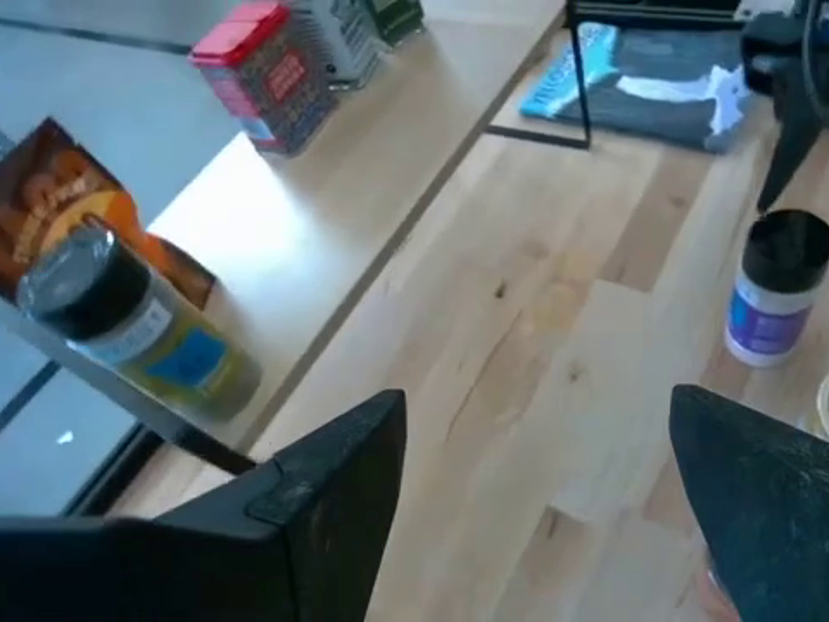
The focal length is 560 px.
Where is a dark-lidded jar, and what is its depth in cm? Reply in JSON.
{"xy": [94, 294], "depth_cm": 21.1}
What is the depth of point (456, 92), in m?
0.40
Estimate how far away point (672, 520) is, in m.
0.35
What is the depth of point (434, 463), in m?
0.41
